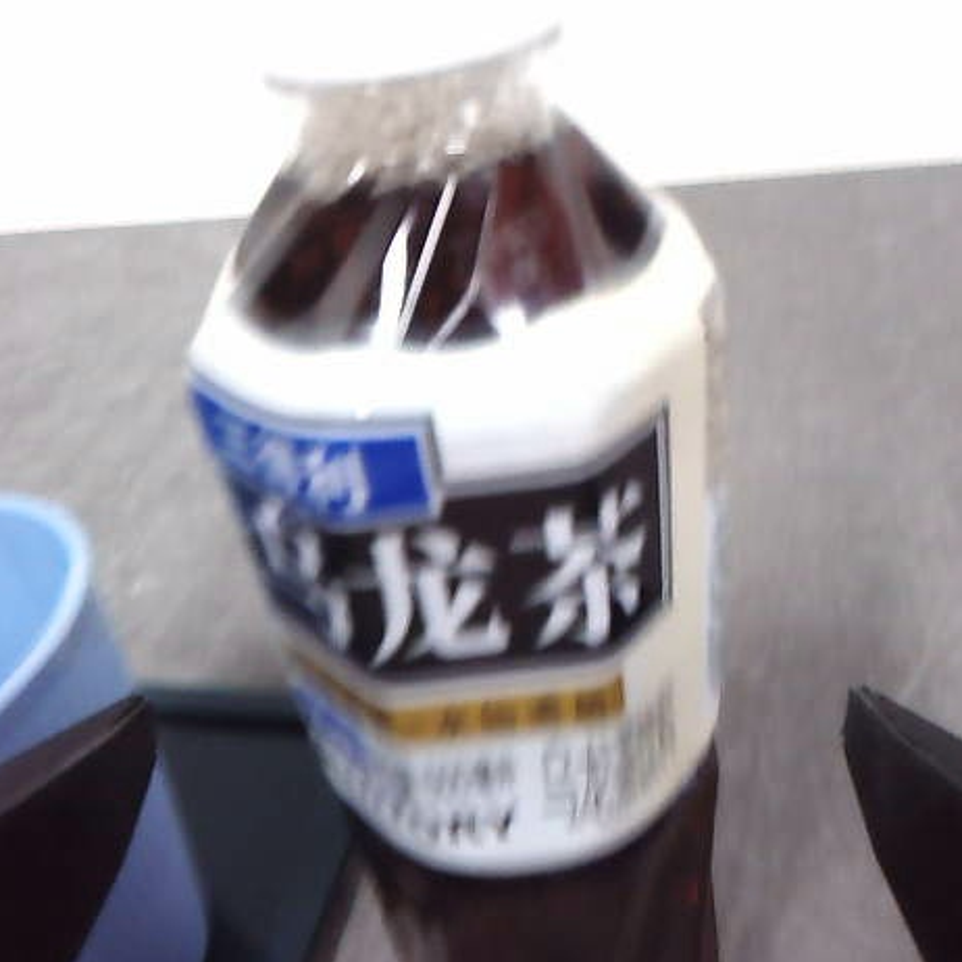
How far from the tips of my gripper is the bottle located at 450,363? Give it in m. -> 0.050 m
